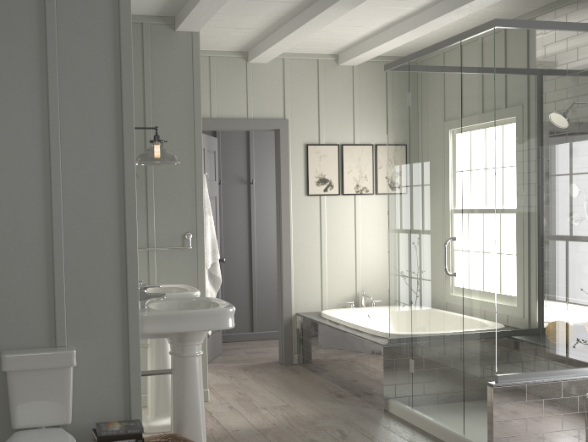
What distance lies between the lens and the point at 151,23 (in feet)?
17.3

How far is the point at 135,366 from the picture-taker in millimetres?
3486

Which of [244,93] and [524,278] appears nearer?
[524,278]

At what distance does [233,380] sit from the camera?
6102mm

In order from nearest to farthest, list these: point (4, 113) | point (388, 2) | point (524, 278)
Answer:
point (4, 113) → point (524, 278) → point (388, 2)

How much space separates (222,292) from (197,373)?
390 cm

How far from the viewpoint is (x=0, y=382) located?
3281 mm

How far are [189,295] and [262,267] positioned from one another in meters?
3.46

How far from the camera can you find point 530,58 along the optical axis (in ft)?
13.5

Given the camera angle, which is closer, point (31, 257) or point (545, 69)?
point (31, 257)

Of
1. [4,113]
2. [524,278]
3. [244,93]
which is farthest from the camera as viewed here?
[244,93]

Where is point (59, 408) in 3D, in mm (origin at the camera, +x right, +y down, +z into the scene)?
(-1057, 847, 3269)

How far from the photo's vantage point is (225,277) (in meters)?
7.88

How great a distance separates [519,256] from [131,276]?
2.06m

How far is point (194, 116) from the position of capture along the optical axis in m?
5.38

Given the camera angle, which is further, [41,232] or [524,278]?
[524,278]

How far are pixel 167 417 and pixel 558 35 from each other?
319 cm

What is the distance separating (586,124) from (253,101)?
10.1 feet

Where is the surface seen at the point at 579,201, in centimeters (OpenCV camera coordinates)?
(154, -10, 424)

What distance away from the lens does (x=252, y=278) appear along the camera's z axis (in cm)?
796

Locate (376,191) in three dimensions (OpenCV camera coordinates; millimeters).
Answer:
(748, -266, 7021)

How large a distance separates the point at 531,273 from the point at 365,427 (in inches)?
58.0

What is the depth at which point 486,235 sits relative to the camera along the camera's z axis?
414 cm
